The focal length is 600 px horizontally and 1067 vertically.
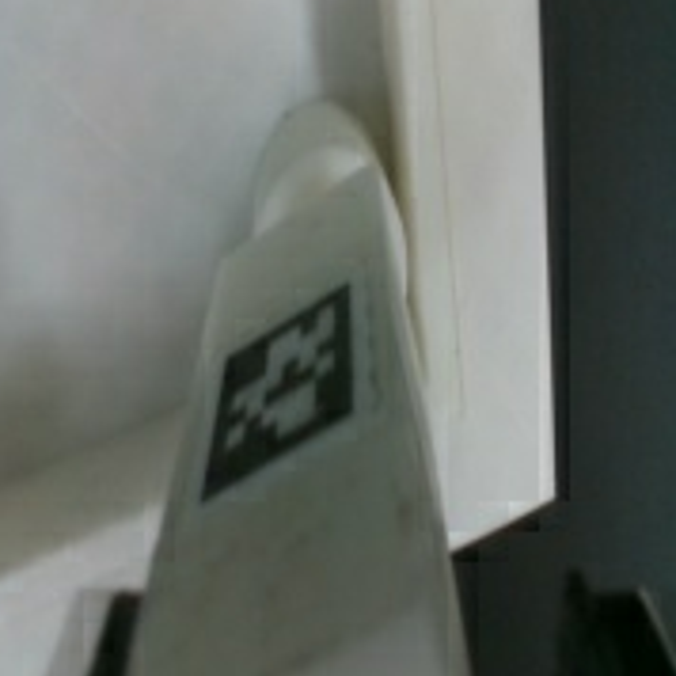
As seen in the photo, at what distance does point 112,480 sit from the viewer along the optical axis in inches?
5.67

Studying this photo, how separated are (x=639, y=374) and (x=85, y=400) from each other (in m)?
0.15

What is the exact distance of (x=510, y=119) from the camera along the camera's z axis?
12.2 cm

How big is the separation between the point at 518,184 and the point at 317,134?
0.04m

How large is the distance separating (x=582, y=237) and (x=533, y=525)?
5.1 centimetres

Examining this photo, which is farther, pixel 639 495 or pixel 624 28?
pixel 639 495

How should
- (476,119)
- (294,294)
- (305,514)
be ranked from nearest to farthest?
(305,514), (294,294), (476,119)

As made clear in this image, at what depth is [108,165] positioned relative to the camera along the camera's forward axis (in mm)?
141

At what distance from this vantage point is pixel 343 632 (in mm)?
53

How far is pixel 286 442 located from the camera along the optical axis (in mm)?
73

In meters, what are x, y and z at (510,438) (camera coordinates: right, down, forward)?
(0.040, 0.013, 0.140)

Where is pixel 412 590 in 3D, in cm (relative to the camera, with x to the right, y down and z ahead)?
(0.6, 1.2, 5.2)

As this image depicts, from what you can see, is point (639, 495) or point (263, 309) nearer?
point (263, 309)

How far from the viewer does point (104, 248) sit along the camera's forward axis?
0.14 meters

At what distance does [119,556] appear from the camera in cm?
13.4

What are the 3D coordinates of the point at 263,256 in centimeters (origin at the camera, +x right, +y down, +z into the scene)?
(-1.4, -0.8, 10.9)

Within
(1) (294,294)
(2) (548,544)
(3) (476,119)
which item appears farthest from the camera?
(2) (548,544)

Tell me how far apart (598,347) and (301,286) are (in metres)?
0.11

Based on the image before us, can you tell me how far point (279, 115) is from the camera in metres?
0.14

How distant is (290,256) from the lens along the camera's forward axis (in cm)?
10.4

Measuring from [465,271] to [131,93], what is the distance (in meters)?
0.08

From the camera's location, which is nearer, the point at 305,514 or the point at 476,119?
the point at 305,514

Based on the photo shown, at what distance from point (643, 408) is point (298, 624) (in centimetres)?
15.3
